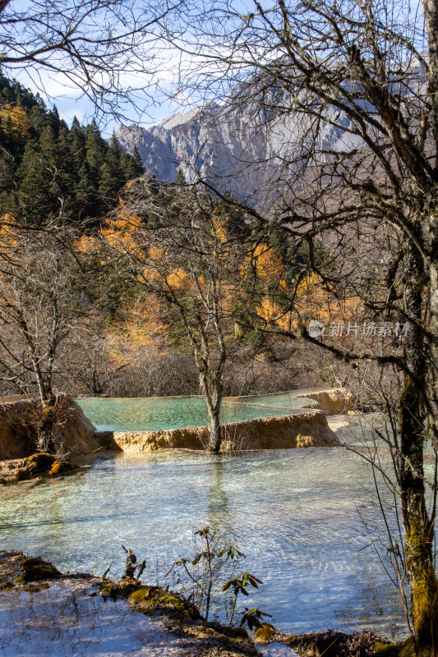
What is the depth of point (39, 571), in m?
3.463
